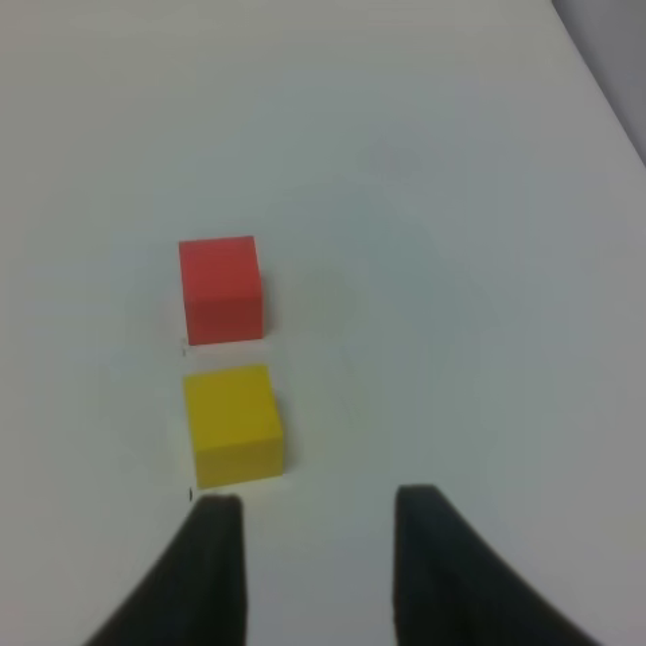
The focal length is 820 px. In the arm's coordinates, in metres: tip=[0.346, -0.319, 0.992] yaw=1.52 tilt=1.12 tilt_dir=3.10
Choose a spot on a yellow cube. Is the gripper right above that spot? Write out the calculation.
Yellow cube: pixel (233, 424)
Going straight down, the gripper lands: below the picture
Gap right in the picture ≈ -0.022 m
Gap up in the picture ≈ 0.153 m
Picture right, in the arm's axes = (cos(yaw), sin(yaw)) = (cos(1.52), sin(1.52)) = (0.051, 0.999)
Picture up, in the arm's axes = (-sin(yaw), cos(yaw)) = (-0.999, 0.051)
Move = gap right × picture right + gap up × picture up = -0.022 × (0.051, 0.999) + 0.153 × (-0.999, 0.051) = (-0.154, -0.014) m
Goal = tip + move = (0.346, -0.319) + (-0.154, -0.014) = (0.192, -0.333) m
Distance to move = √((-0.154)² + (-0.014)²) = 0.155 m
Lined up (within 0.02 m)? 0.155 ≥ 0.02, so no
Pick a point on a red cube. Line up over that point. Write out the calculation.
Red cube: pixel (220, 288)
Going straight down, the gripper lands: below the picture
Gap right in the picture ≈ -0.030 m
Gap up in the picture ≈ 0.232 m
Picture right, in the arm's axes = (cos(yaw), sin(yaw)) = (cos(1.52), sin(1.52)) = (0.051, 0.999)
Picture up, in the arm's axes = (-sin(yaw), cos(yaw)) = (-0.999, 0.051)
Move = gap right × picture right + gap up × picture up = -0.030 × (0.051, 0.999) + 0.232 × (-0.999, 0.051) = (-0.233, -0.018) m
Goal = tip + move = (0.346, -0.319) + (-0.233, -0.018) = (0.113, -0.337) m
Distance to move = √((-0.233)² + (-0.018)²) = 0.234 m
Lined up before the move (within 0.02 m)? 0.234 ≥ 0.02, so no
